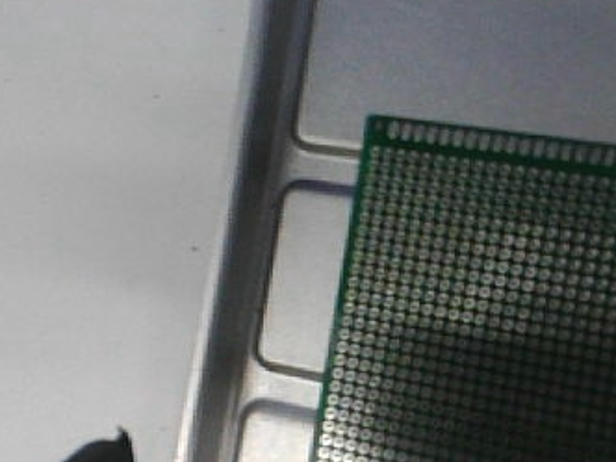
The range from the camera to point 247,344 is 184 millimetres.
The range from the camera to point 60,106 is 208 millimetres.
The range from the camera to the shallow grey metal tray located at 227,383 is 183 millimetres.
